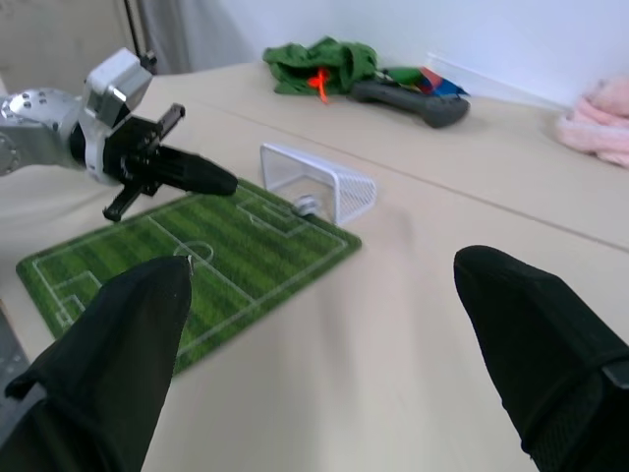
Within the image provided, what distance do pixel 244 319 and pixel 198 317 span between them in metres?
0.033

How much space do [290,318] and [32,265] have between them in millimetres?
228

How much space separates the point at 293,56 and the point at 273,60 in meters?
0.042

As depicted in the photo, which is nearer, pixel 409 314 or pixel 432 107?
pixel 409 314

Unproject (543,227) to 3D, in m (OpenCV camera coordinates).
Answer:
(0.225, -0.007, 0.369)

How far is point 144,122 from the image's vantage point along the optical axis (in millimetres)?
337

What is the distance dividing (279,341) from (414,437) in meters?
0.100

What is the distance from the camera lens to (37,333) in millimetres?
267

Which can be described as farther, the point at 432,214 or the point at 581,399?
the point at 432,214

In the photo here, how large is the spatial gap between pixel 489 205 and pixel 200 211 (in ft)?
0.991

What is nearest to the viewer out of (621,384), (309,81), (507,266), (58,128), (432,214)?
(621,384)

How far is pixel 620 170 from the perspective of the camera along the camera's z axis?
470mm

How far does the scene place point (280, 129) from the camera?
60.5 cm

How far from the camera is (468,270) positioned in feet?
0.296

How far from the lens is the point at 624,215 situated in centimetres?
38.2

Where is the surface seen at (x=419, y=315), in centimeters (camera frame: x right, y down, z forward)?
(8.0, 5.7, 27.9)

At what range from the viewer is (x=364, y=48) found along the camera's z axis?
0.716 meters

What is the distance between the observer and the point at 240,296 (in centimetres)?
29.5

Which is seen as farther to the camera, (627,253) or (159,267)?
(627,253)

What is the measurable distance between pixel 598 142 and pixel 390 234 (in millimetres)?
349

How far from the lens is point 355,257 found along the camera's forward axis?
337 millimetres

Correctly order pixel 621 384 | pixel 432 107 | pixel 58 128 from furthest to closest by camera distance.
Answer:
pixel 432 107, pixel 58 128, pixel 621 384

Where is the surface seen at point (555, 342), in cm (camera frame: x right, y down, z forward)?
(4.1, 1.8, 6.4)
